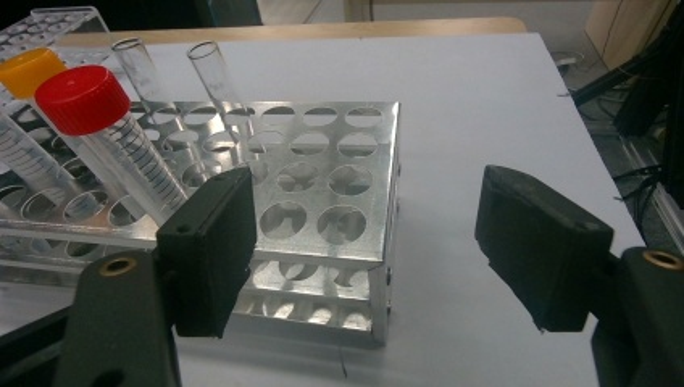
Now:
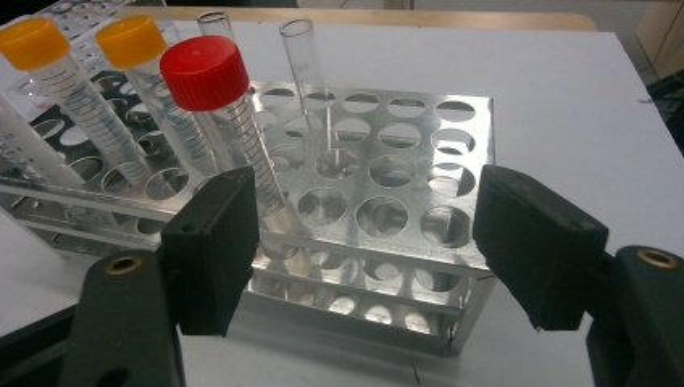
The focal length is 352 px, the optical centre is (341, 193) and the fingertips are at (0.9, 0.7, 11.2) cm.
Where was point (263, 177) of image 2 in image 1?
[165, 190]
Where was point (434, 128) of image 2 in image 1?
[343, 134]
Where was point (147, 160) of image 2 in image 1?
[76, 184]
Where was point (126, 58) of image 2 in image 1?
[24, 90]
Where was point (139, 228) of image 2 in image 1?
[71, 252]
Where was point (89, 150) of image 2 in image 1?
[12, 180]
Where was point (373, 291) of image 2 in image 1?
[304, 293]
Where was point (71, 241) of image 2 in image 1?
[6, 271]
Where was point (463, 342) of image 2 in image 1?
[384, 333]
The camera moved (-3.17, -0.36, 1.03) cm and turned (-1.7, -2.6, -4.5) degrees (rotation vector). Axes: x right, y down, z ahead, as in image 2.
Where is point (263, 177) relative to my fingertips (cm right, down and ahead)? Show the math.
Same point in image 1: (165, 190)
Lens distortion: small
Corrected for the turn = (165, 190) rotated by (1.7, 2.6, 4.5) degrees = (185, 167)
Disparity in x = 185 - 263 = -78 px
Pixels from centre = 185 - 341 = -156 px
Depth = (focal length · move right - pixels from centre · move ahead) / disparity = (352 · (-3.17) - (-156) · 1.03) / (-78) = (-1115.84 - (-160.68)) / (-78) = -955.16 / (-78) = 12.2 cm
Right of the camera = (x - centre x) · depth / focal length = (263 - 341) · 12.2 / 352 = -2.7 cm
Down from the camera = (y - centre y) · depth / focal length = (177 - 193) · 12.2 / 352 = -0.6 cm
From the fingertips = (right, down, depth) - fingertips = (-2.7, -0.6, 12.2) - (0.9, 0.7, 11.2) = (-3.6, -1.3, 1.0) cm
Between the fingers? maybe
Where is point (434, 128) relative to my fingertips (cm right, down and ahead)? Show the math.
Same point in image 1: (343, 134)
Lens distortion: small
Corrected for the turn = (343, 134) rotated by (1.7, 2.6, 4.5) degrees = (364, 124)
Disparity in x = 364 - 434 = -70 px
Pixels from centre = 364 - 341 = 23 px
Depth = (focal length · move right - pixels from centre · move ahead) / disparity = (352 · (-3.17) - 23 · 1.03) / (-70) = (-1115.84 - 23.69) / (-70) = -1139.53 / (-70) = 16.3 cm
Right of the camera = (x - centre x) · depth / focal length = (434 - 341) · 16.3 / 352 = 4.3 cm
Down from the camera = (y - centre y) · depth / focal length = (128 - 193) · 16.3 / 352 = -3.0 cm
From the fingertips = (right, down, depth) - fingertips = (4.3, -3.0, 16.3) - (0.9, 0.7, 11.2) = (3.4, -3.7, 5.1) cm
Between the fingers? no
